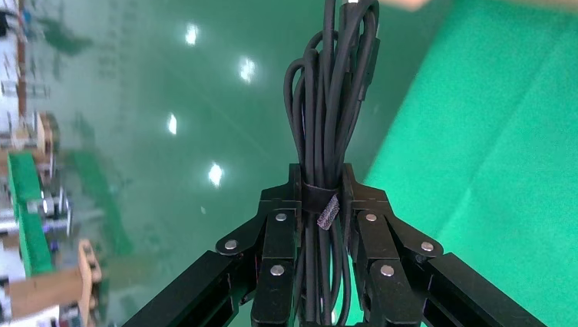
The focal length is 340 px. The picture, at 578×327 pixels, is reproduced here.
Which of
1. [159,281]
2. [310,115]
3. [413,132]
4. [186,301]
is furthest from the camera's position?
[159,281]

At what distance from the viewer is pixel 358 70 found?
140 millimetres

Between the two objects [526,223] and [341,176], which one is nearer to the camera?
[341,176]

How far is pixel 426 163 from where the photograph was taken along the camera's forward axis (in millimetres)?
383

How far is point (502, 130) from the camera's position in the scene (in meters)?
0.324

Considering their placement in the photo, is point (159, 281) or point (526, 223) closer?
point (526, 223)

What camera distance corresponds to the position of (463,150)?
353 mm

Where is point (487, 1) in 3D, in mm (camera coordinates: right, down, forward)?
(196, -160, 322)

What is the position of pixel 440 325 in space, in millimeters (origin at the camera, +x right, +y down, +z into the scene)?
(46, 49, 97)

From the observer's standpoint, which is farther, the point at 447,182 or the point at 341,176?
the point at 447,182

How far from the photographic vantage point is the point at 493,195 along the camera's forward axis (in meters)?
0.336

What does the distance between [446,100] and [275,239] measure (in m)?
0.321

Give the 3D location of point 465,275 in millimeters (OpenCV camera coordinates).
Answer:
(51, 32, 93)

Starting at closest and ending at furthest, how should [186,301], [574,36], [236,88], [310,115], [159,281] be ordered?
[186,301]
[310,115]
[574,36]
[236,88]
[159,281]

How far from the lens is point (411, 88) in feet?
1.269

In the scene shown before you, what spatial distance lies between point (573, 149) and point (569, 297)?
0.457 ft

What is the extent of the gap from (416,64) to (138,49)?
81.2 centimetres

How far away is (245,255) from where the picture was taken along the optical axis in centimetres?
10.7

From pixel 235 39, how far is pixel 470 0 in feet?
1.329

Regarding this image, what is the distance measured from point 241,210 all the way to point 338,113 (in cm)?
54.7

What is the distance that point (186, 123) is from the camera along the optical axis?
78.4cm

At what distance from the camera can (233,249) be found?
0.352 feet

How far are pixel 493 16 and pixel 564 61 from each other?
0.077 metres
